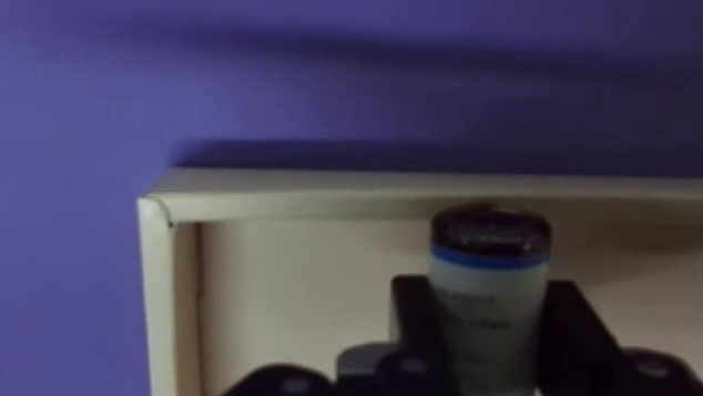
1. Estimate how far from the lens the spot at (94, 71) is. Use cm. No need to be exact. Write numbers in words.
Nineteen centimetres
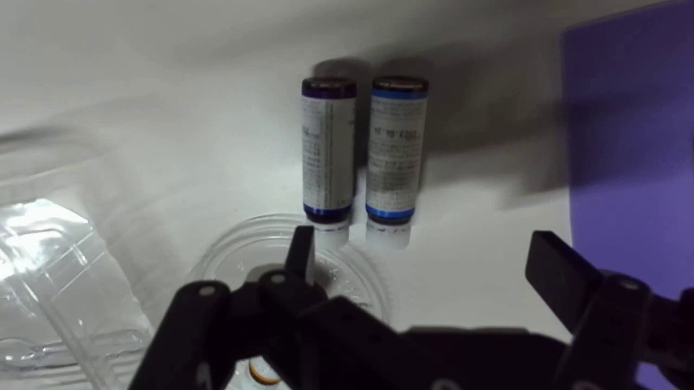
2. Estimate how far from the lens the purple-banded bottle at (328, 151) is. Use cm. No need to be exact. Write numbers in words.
Seventeen centimetres
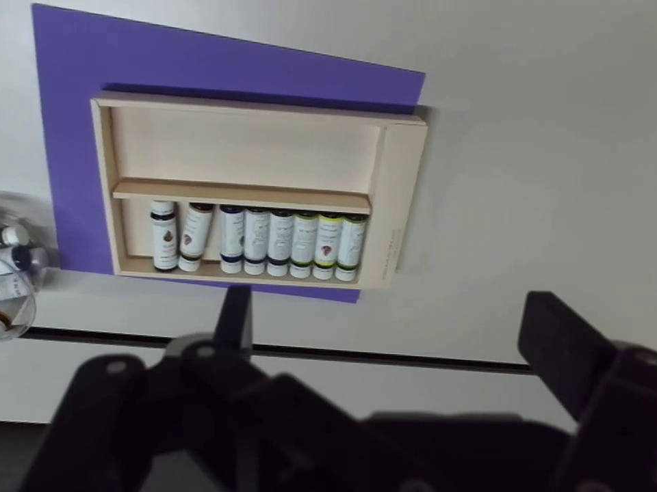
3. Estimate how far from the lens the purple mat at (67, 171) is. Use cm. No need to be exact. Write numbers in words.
Forty-six centimetres
